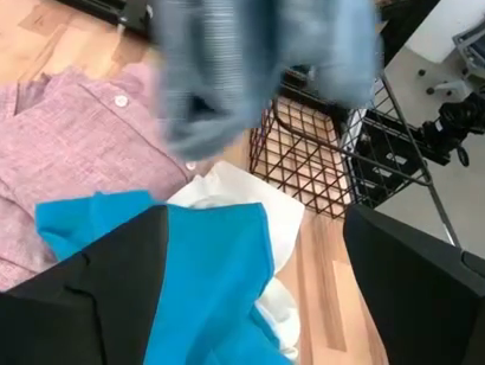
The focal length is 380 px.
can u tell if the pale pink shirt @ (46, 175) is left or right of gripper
left
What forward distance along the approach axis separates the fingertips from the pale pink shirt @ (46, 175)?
roughly 268 mm
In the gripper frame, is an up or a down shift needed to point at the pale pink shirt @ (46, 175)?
down
